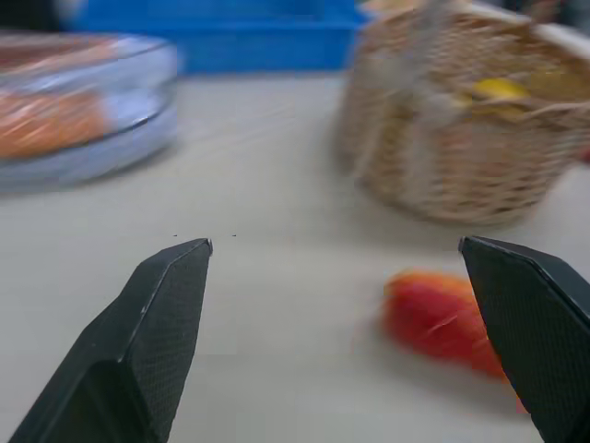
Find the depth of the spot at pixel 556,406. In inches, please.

~2.5 inches

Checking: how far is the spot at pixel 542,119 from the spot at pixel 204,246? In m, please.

~0.227 metres

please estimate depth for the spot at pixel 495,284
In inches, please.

~3.3 inches

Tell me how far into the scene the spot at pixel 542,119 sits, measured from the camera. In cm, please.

~22.0 centimetres

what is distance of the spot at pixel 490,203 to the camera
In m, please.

~0.267 metres

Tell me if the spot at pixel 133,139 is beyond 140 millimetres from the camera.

yes

